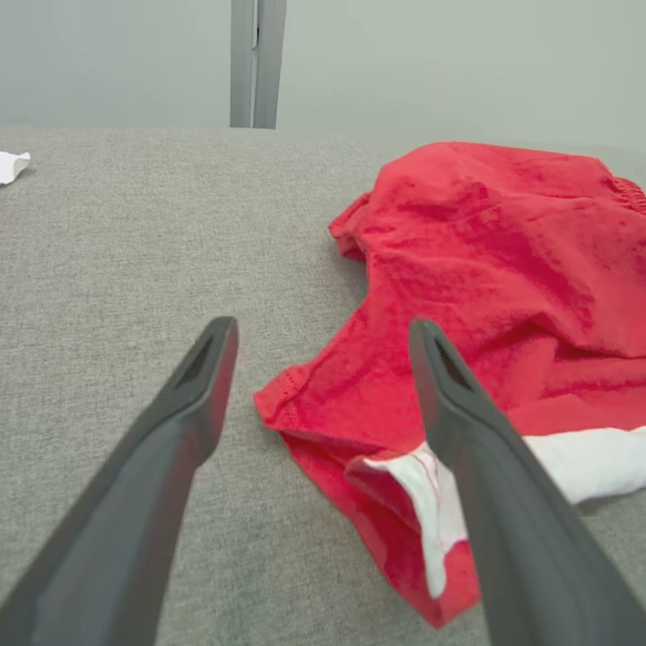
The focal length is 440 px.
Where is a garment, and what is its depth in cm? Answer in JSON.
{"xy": [634, 348], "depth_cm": 21.9}
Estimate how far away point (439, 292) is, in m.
0.200
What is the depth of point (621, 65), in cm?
84.8
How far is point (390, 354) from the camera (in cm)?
19.1
